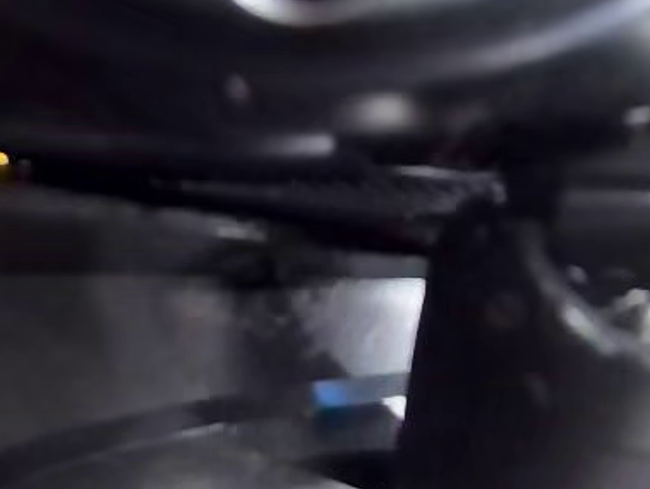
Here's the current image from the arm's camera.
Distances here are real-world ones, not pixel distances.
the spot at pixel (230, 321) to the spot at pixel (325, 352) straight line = 1.8 centimeters
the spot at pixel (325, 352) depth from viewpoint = 9.0 centimeters
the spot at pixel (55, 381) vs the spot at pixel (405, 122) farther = The spot at pixel (55, 381)
